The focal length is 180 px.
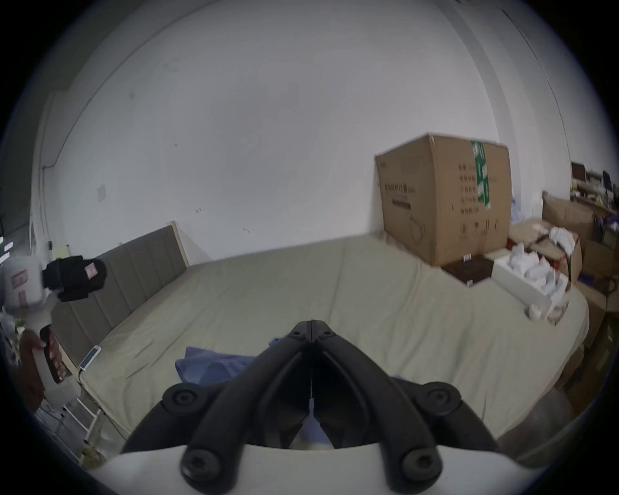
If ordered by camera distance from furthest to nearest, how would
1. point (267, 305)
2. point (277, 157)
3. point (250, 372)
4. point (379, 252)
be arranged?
point (277, 157)
point (379, 252)
point (267, 305)
point (250, 372)

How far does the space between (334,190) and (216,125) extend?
93.4 centimetres

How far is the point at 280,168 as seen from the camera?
42.27 inches

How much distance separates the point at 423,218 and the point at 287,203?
803mm

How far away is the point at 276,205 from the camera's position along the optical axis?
114.9 centimetres

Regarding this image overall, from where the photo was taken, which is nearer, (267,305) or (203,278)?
(267,305)

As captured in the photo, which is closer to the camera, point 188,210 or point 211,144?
point 211,144

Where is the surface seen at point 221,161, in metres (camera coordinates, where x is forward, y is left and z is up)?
(1.047, 0.590, 0.580)

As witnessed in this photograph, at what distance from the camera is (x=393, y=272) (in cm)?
64.3

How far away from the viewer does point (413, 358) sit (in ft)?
0.978

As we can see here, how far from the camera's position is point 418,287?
51.7 cm

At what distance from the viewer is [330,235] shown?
1.208 metres

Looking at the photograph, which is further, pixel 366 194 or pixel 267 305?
pixel 366 194

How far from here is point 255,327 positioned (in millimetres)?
493

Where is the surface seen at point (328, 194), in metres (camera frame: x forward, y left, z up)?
(1.125, -0.119, 0.341)

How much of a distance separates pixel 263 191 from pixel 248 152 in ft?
0.927

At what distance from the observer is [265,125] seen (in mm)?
978

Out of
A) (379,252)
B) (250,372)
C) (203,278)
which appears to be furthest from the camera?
(203,278)

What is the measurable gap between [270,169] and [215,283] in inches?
29.53

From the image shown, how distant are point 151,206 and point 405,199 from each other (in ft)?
5.986

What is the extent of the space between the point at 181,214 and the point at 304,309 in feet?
3.988

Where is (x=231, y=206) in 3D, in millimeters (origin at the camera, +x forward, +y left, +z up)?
(1149, 526, 281)

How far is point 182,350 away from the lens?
404 mm
